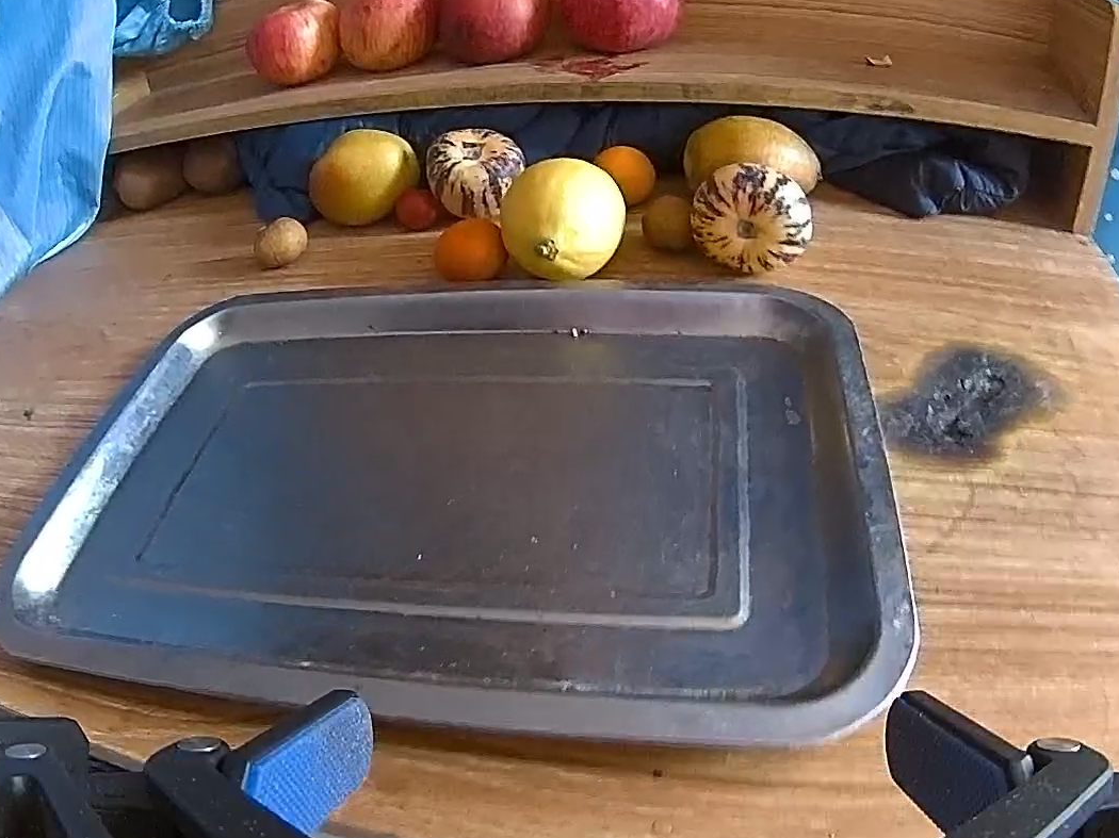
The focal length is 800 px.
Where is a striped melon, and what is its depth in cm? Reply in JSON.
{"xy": [752, 222], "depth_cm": 32.6}
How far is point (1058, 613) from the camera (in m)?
0.21
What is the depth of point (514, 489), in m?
0.26
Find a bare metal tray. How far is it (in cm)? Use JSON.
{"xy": [610, 509], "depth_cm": 25.3}
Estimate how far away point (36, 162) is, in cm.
40.4
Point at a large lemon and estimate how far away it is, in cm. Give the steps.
Pixel: (563, 212)
Edges: (500, 218), (625, 218)
Span in the image = 625 - 500 = 125 px
Real span ≈ 5.5 cm
Depth = focal length · real span / span in the image = 800 · 5.5 / 125 = 35.2 cm
